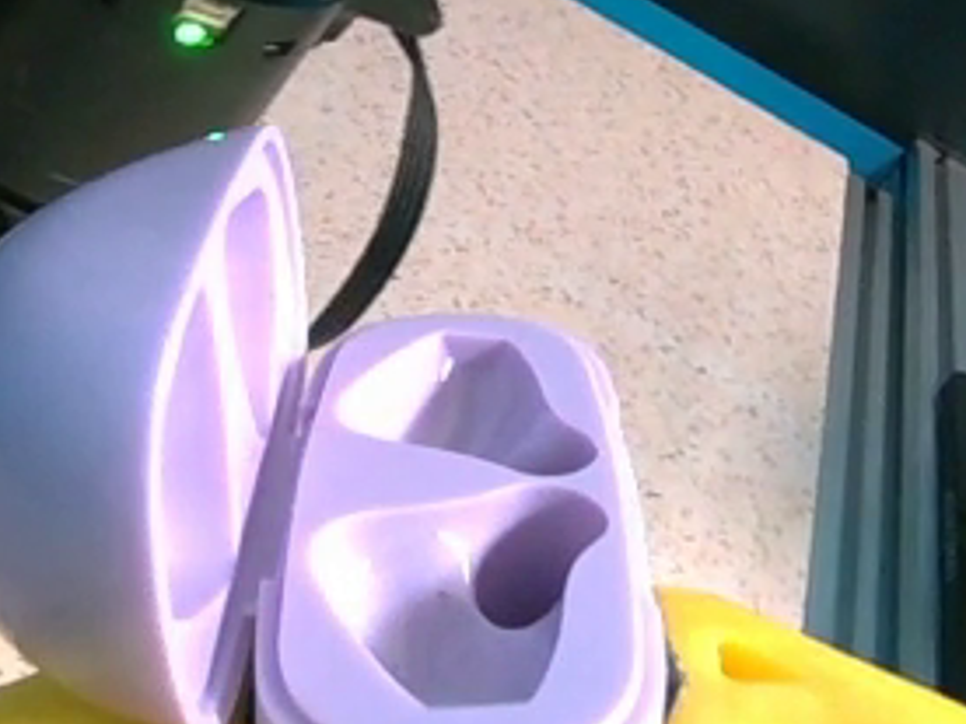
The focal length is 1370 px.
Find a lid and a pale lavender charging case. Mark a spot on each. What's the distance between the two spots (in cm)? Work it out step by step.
Lid: at (113, 358), depth ≈ 6.4 cm
Pale lavender charging case: at (404, 522), depth ≈ 7.1 cm
Offset across the image ≈ 1.7 cm
Depth offset = 7.1 − 6.4 = 0.7 cm
Straight-line distance = √(offset across the image² + depth offset²) = √(1.7² + 0.7²) = 1.8 cm
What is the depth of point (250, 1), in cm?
18.4
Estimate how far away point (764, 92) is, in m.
0.743
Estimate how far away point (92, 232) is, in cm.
7.2
